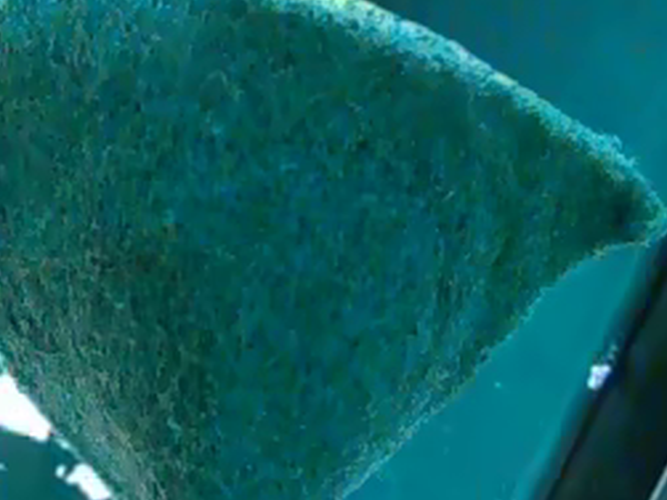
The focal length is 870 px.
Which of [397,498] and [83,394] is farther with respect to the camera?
[397,498]

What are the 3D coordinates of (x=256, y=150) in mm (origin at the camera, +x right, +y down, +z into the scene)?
(-7, -8, 71)

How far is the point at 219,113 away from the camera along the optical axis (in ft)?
0.231

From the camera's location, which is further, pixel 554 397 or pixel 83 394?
pixel 554 397

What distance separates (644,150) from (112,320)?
0.192 meters

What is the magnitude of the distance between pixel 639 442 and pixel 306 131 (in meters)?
0.184

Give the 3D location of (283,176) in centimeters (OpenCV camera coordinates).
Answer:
(-0.4, -0.6, 7.1)

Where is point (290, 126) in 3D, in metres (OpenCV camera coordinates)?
(-0.004, -0.010, 0.071)

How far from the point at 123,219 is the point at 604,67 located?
184 millimetres

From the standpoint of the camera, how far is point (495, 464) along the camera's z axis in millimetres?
248

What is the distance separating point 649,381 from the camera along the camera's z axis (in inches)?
9.09

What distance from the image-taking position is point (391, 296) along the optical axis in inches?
2.90

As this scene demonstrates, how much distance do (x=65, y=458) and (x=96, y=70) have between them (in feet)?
0.598

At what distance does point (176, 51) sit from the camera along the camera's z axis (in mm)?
71

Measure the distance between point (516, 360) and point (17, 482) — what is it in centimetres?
14.2

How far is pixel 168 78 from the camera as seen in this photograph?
0.232 ft

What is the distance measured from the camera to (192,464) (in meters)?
0.072

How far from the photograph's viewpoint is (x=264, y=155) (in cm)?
7.1

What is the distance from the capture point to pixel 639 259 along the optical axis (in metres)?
0.238
